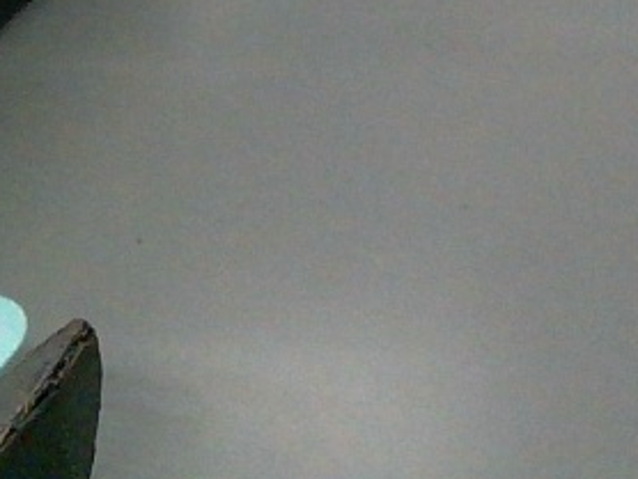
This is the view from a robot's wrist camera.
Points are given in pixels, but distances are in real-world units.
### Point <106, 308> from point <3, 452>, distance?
82.8 cm.

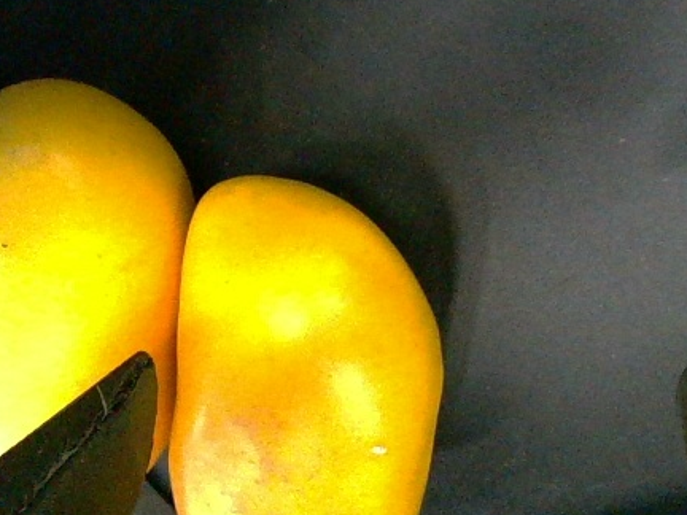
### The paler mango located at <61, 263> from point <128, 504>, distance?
5.4 cm.

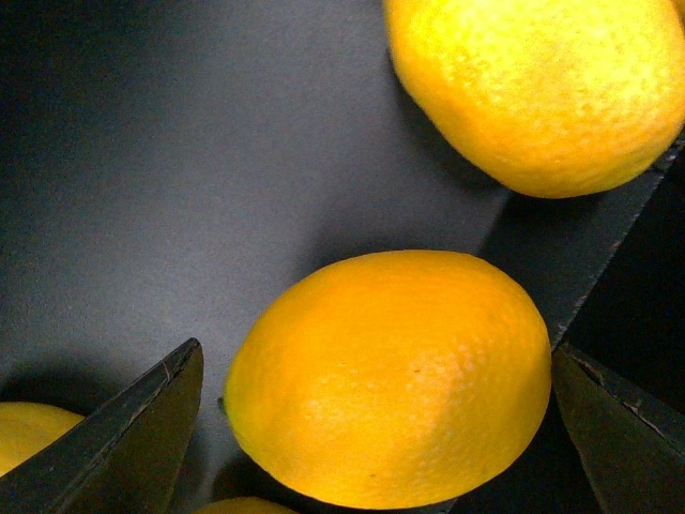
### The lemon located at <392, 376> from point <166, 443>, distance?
4.6 cm.

